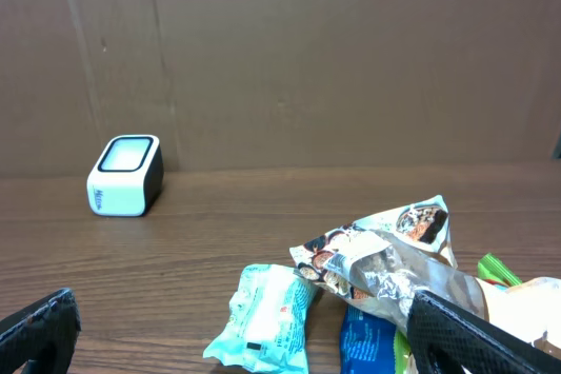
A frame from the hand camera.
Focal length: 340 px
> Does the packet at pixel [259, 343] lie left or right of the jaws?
right
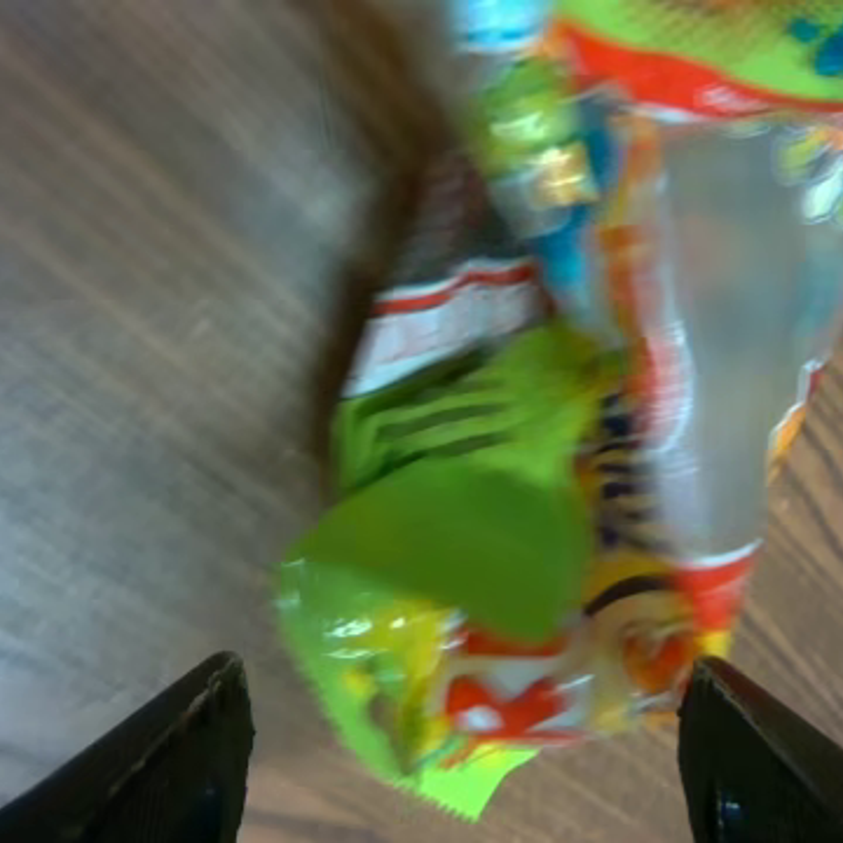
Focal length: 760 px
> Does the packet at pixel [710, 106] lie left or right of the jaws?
right
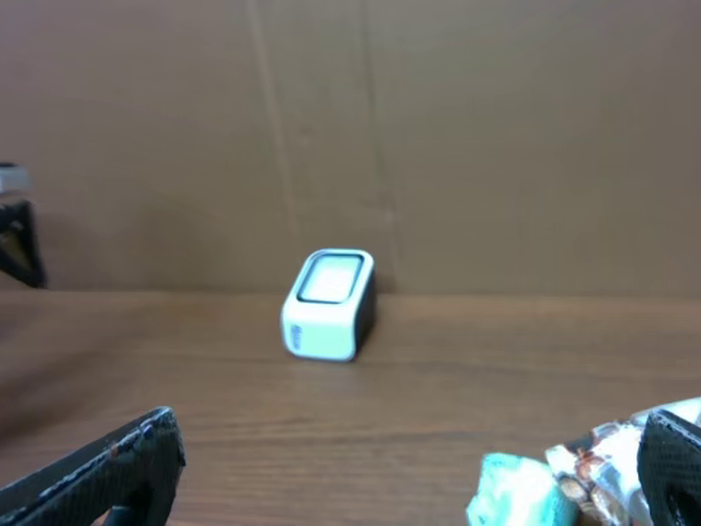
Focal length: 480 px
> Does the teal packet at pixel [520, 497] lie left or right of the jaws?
right
